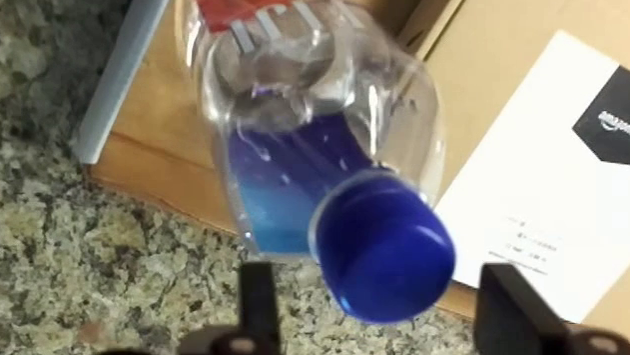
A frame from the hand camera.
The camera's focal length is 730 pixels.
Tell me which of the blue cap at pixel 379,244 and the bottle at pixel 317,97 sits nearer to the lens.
the blue cap
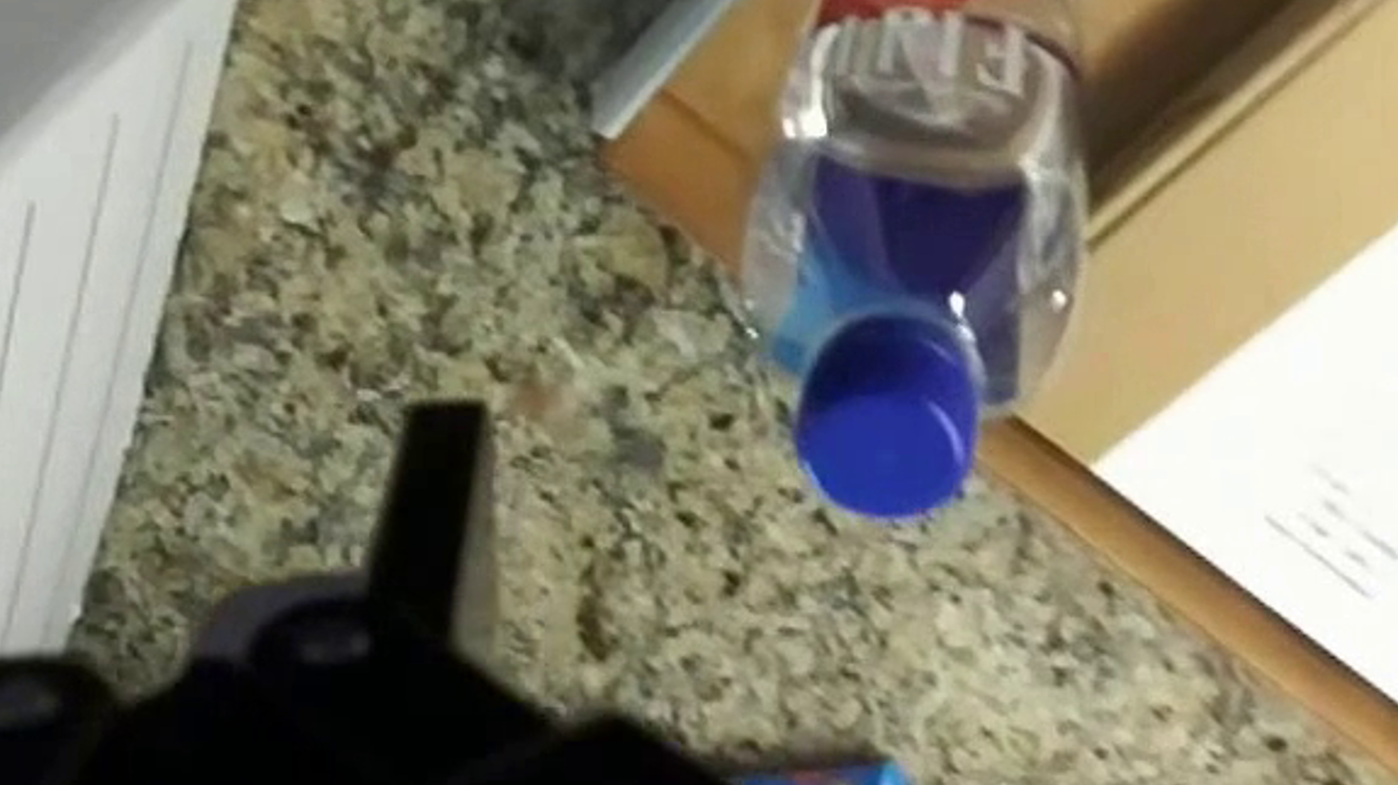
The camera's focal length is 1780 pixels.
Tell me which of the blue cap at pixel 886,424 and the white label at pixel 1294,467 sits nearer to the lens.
the blue cap
